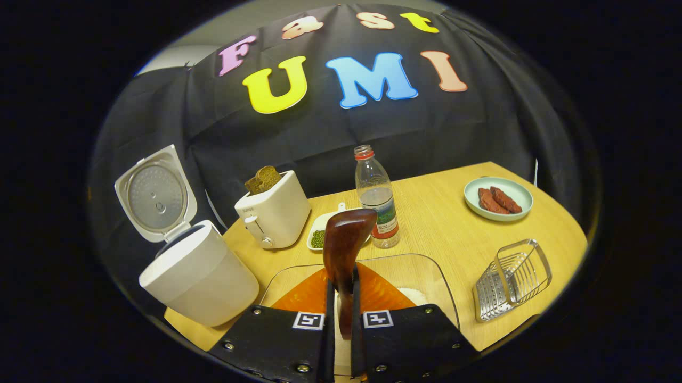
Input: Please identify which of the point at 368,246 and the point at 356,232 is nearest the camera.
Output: the point at 356,232
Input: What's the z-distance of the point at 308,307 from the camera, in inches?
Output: about 3.0 inches
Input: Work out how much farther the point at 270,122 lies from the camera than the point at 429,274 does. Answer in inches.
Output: about 16.1 inches
